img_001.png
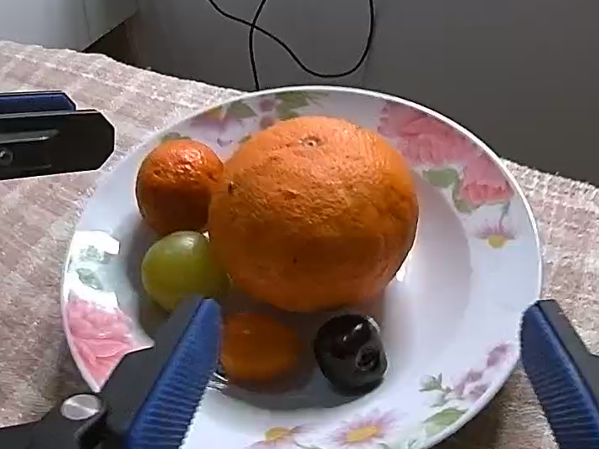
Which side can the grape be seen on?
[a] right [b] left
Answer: [b] left
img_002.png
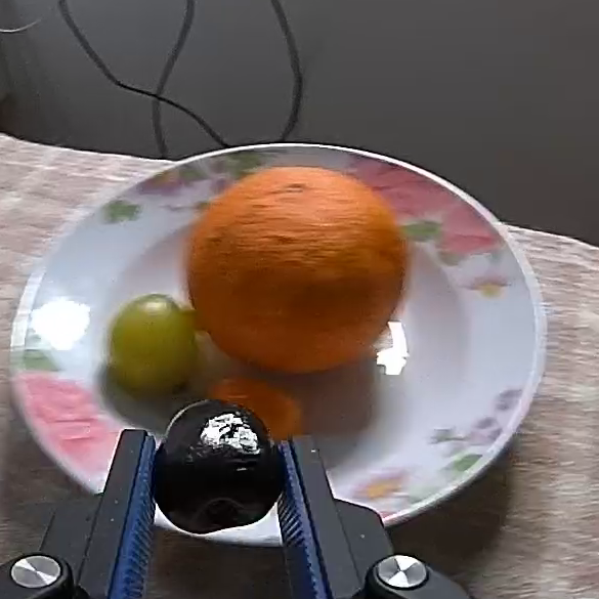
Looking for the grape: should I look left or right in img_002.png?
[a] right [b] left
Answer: [b] left
